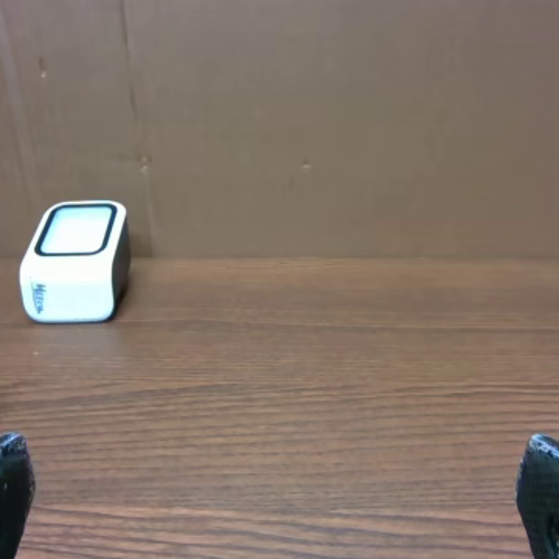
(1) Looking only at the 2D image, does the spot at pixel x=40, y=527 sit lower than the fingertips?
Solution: Yes
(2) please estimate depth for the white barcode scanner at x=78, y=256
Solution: Around 492mm
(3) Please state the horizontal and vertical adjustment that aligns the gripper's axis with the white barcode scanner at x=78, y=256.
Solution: Left: 192mm, down: 115mm
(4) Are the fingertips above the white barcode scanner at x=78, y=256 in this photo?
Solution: No
